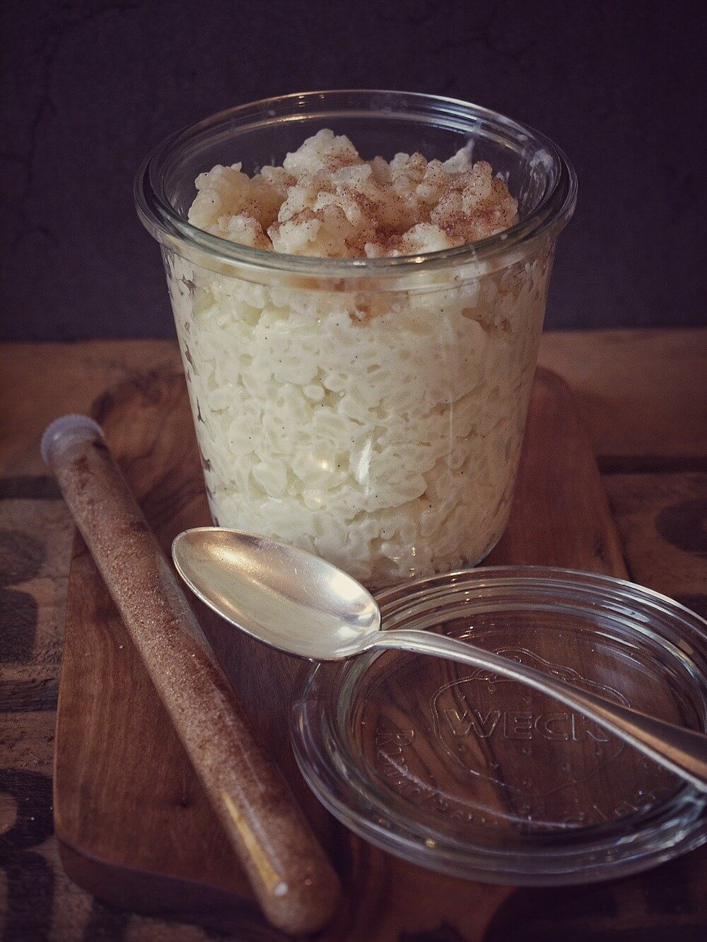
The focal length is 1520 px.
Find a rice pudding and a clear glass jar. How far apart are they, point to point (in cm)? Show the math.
Rice pudding: pixel (361, 364), depth ≈ 29.1 cm
Clear glass jar: pixel (362, 344), depth ≈ 28.9 cm
Gap in the image plane ≈ 0.4 cm
Depth gap = 29.1 - 28.9 = 0.2 cm
Straight-line distance = √(gap in the image plane² + depth gap²) = √(0.4² + 0.2²) = 0.4 cm
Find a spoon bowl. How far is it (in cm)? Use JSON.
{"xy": [277, 593], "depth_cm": 31.3}
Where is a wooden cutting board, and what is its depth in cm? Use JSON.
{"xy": [143, 757], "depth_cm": 28.9}
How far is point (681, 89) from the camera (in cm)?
41.0
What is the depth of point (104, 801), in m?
0.280
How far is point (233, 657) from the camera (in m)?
0.315
